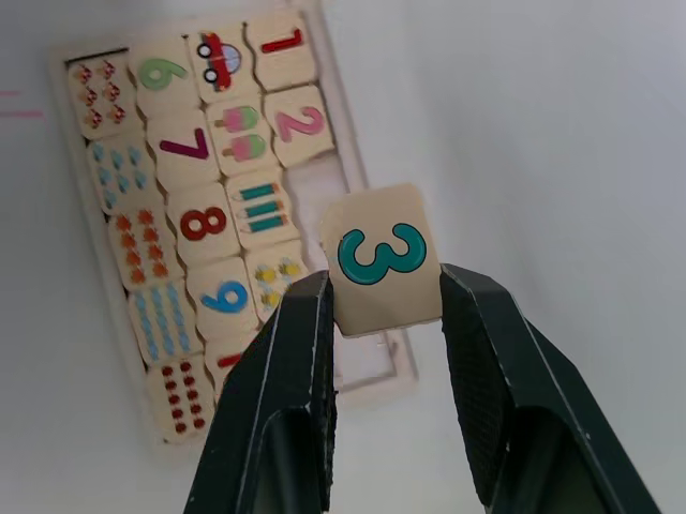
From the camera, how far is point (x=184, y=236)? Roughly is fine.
20 centimetres.

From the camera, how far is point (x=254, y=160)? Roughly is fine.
20 centimetres.

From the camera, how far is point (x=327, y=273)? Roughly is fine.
10 centimetres.

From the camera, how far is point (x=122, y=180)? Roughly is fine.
19 centimetres.

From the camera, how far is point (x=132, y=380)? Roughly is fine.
20 centimetres.

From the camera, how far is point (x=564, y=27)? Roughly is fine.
22 centimetres.

